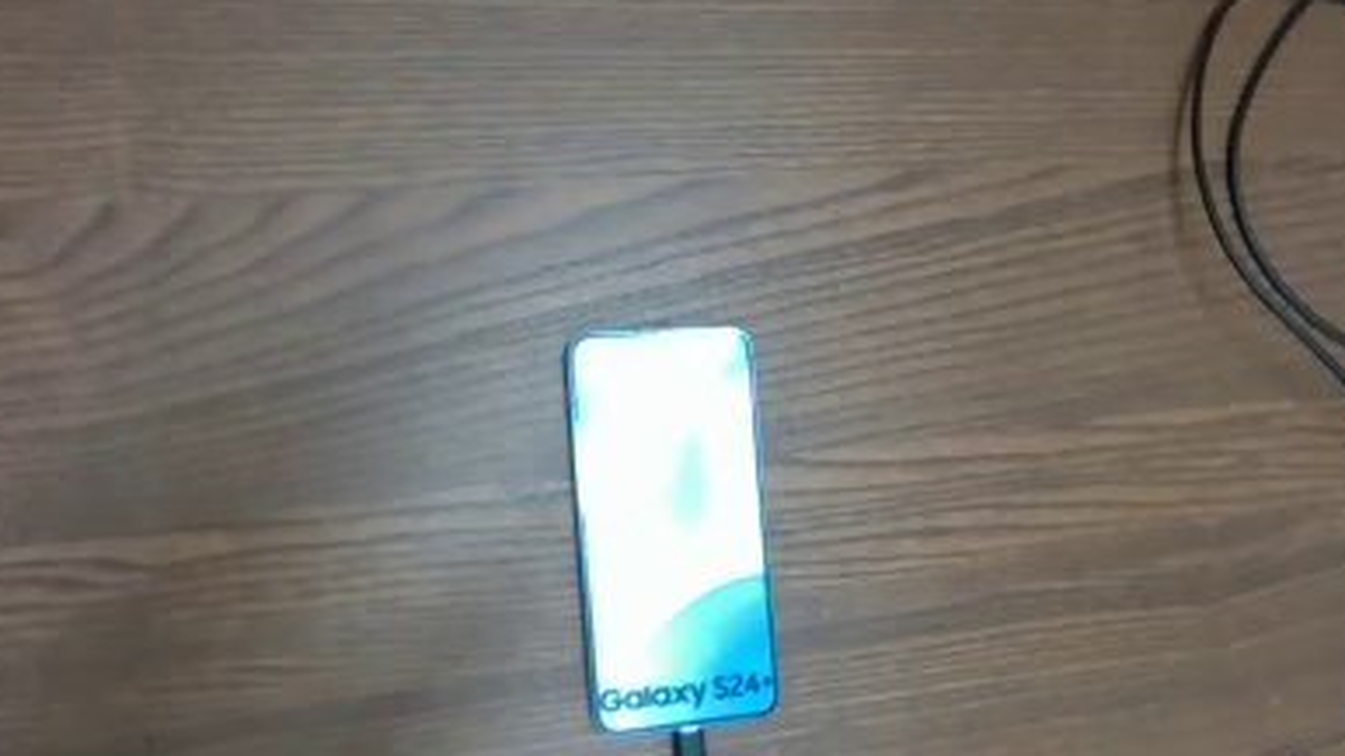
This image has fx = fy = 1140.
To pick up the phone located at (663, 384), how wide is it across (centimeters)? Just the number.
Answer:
7.3
